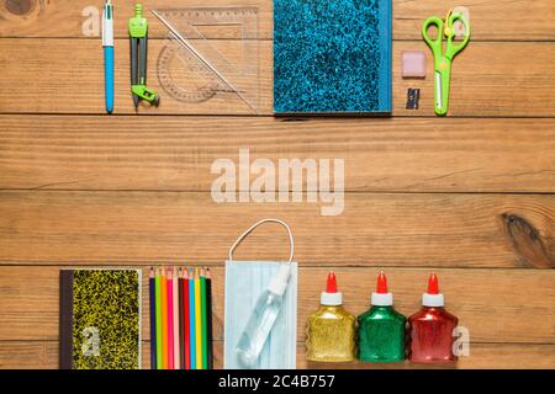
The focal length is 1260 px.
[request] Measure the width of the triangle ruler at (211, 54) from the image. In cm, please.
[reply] About 13.9 centimetres
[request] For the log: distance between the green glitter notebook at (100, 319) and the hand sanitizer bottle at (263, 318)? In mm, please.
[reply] About 213 millimetres
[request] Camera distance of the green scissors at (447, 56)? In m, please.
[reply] About 1.638 metres
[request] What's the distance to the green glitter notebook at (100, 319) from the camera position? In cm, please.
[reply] About 164.6 centimetres
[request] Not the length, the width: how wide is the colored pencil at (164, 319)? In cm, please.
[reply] About 0.6 centimetres
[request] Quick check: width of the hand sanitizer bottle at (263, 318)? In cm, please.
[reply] About 3.1 centimetres
